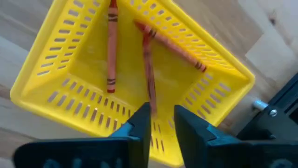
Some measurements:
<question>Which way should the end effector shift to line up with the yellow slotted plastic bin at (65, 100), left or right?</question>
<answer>left</answer>
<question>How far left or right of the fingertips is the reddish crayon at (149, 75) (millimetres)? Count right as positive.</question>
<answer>-14</answer>
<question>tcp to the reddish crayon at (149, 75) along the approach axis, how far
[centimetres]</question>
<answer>6.1</answer>
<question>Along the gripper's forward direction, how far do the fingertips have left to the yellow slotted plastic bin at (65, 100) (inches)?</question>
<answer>0.6</answer>
